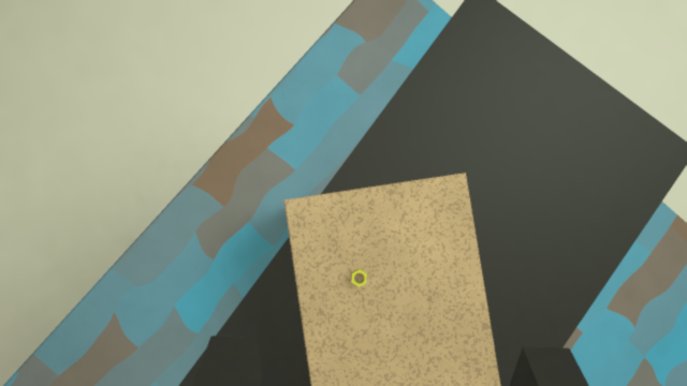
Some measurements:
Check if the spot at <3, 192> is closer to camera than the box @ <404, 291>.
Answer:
No
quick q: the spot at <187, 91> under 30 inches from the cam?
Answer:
No
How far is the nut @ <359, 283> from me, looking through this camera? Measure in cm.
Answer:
27.1 centimeters, roughly.
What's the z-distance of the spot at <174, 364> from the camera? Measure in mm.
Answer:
The spot at <174, 364> sits about 345 millimeters away.
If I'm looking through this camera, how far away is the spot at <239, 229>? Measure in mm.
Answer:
Depth: 352 millimeters.
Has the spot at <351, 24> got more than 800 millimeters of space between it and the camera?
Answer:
No
